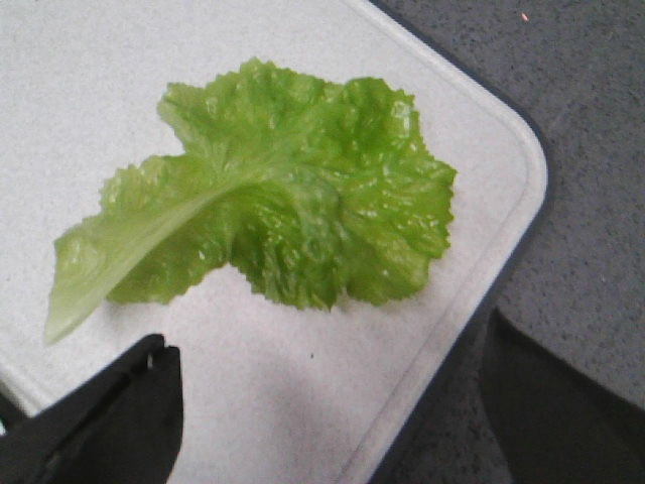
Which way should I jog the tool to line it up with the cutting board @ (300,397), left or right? left
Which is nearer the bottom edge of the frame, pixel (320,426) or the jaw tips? Pixel (320,426).
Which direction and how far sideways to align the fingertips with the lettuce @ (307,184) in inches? 0.3 left
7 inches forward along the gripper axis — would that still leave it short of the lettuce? No.
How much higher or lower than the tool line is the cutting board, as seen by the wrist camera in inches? 2.4 down
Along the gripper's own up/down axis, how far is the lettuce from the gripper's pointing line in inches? 0.7 up
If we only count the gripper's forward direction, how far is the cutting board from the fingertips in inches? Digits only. 2.5
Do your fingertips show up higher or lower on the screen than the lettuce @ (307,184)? Lower.
